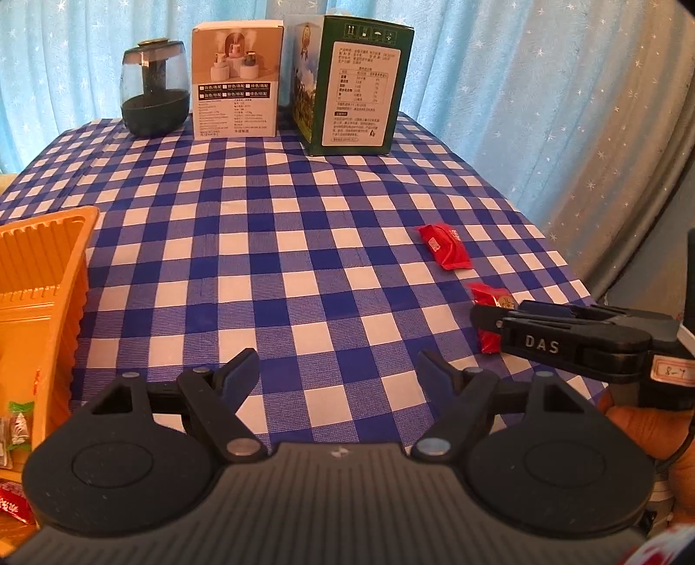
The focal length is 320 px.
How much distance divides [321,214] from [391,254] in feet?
0.290

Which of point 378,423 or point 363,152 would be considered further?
point 363,152

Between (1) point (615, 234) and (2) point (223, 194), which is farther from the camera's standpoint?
(1) point (615, 234)

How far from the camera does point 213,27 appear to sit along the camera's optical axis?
13.35 inches

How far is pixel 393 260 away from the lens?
0.319 metres

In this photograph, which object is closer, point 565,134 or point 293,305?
point 293,305

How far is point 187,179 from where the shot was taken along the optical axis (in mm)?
368

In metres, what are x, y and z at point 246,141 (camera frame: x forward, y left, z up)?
(0.459, 0.143, 0.206)

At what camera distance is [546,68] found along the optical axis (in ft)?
1.870

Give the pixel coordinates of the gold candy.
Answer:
(489, 298)

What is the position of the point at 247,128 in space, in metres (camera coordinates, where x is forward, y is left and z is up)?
(0.465, 0.145, 0.232)

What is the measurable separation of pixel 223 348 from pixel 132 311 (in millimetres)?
90

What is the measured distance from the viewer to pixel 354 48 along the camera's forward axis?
1.119 feet

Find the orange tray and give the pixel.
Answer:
[48, 270]

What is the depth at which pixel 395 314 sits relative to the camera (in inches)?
10.70

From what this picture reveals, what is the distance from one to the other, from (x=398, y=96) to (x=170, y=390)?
1.507 ft

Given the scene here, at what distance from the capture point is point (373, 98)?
0.405m

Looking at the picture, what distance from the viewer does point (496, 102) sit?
0.682 m

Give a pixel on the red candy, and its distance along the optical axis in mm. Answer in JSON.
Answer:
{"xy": [445, 252], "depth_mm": 316}

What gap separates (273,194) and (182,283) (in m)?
0.157
